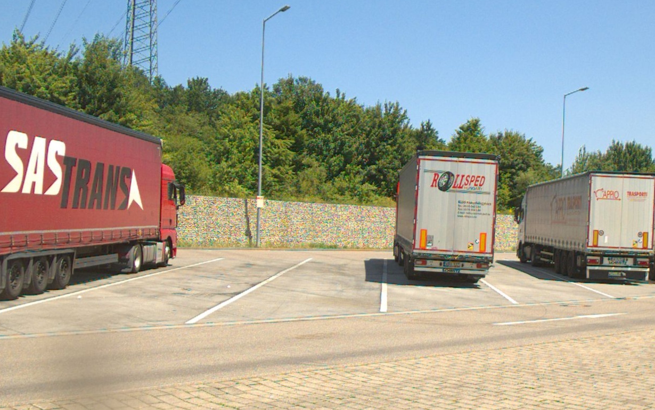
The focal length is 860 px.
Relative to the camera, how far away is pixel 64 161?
20251mm

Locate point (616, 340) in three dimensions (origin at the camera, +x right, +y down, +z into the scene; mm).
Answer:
(4167, 1865, 12073)

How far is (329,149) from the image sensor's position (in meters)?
57.2

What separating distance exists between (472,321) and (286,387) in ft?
29.2

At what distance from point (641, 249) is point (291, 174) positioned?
27.2 m

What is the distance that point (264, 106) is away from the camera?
183ft

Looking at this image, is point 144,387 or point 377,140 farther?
point 377,140

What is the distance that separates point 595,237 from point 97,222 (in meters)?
18.1

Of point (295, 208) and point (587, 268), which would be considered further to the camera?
point (295, 208)

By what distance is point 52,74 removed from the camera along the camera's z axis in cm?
4541

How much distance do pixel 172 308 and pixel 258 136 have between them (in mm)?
35110

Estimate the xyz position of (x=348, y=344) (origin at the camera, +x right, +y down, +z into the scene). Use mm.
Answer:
(297, 1934, 12525)

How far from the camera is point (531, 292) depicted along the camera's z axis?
25.3 metres

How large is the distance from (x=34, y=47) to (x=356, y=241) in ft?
68.9

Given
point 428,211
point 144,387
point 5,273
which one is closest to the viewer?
point 144,387

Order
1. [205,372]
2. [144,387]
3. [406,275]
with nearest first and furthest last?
[144,387], [205,372], [406,275]

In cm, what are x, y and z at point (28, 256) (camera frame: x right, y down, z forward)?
(-625, 103, 1864)

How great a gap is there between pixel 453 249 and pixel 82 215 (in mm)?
10994

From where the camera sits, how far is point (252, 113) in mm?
53932

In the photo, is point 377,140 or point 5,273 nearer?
point 5,273

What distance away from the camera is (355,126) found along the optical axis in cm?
5997

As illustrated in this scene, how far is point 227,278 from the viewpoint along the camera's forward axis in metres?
26.4

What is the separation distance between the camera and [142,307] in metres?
17.9
